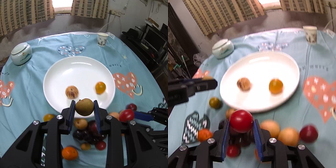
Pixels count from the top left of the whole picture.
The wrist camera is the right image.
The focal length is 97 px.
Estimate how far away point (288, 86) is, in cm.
23.9
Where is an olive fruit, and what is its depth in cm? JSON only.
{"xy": [214, 102], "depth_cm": 29.4}
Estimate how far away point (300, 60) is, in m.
0.288
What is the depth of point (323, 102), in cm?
17.9
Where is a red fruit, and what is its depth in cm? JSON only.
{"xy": [241, 121], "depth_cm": 11.3}
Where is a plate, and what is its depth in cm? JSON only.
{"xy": [288, 92], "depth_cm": 21.2}
